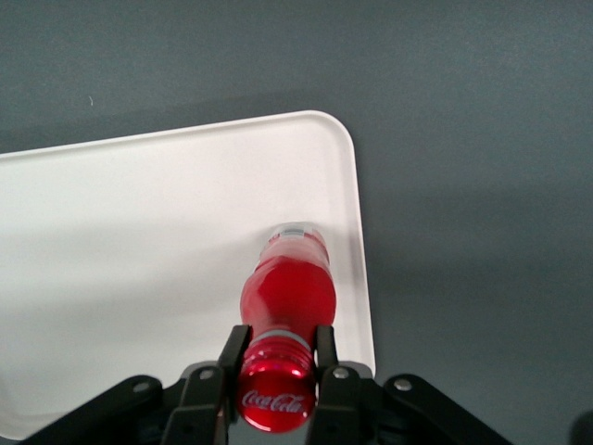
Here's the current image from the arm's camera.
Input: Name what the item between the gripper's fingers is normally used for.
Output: Holding a drink
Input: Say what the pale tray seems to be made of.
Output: It seems to be made of smooth, hard plastic.
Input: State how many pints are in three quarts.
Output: Six pints
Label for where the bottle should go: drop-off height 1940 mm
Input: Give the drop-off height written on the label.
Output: 1940 mm
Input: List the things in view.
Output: A red Coca-Cola bottle, a whitish tray, a dark grey surface and black gripper fingers are in view.
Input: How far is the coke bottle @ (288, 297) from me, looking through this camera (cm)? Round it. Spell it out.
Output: Sixteen centimetres
